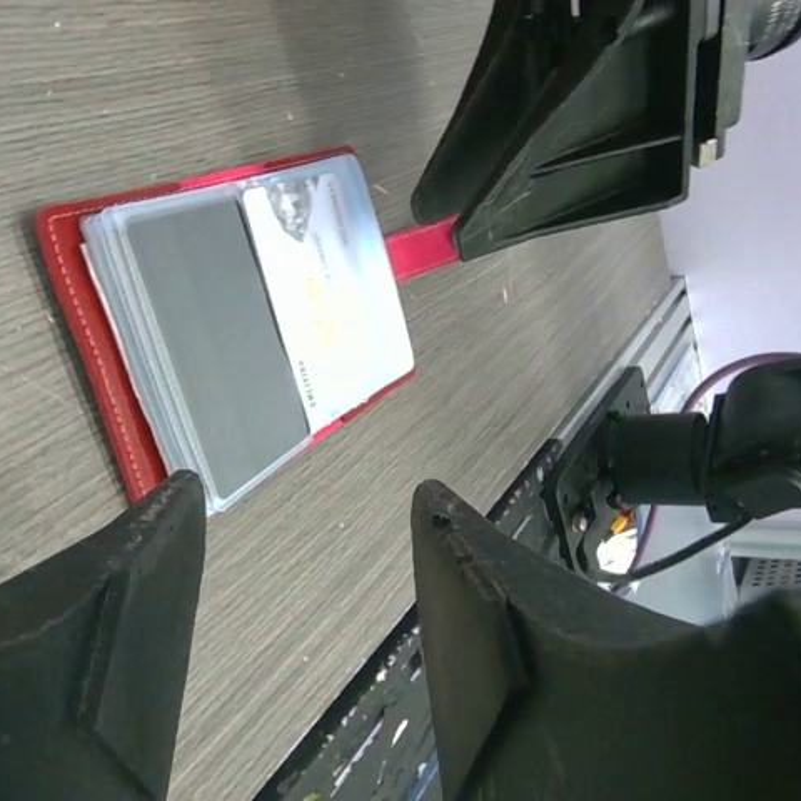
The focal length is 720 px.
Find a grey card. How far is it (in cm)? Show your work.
Location: (196, 262)
Edges: (179, 211), (261, 470)
Size in pixels = √((261 - 179)² + (470 - 211)²) = 272 px
Actual size ≈ 8.4 cm
Distance = focal length · actual size / size in pixels = 720 · 8.4 / 272 = 22.2 cm
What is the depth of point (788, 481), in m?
0.397
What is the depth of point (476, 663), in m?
0.089
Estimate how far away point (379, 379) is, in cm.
30.0
